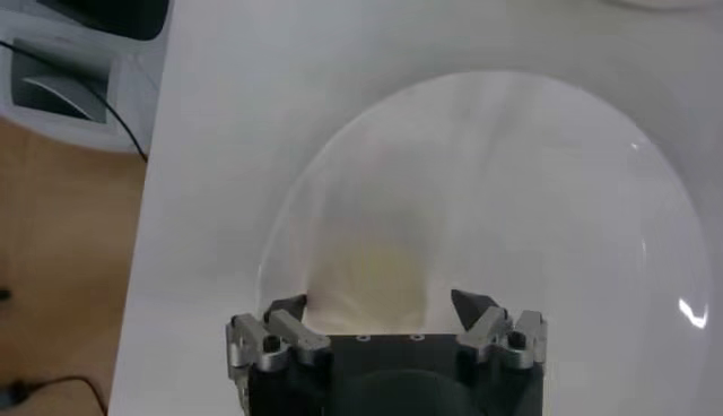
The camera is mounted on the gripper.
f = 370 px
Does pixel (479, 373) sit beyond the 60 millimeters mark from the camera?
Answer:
Yep
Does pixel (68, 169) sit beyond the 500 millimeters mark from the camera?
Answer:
Yep
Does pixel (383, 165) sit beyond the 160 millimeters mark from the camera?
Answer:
Yep
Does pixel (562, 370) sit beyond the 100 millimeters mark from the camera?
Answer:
Yep
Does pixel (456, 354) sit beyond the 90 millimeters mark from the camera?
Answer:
Yep
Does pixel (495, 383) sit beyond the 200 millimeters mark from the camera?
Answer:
Nope
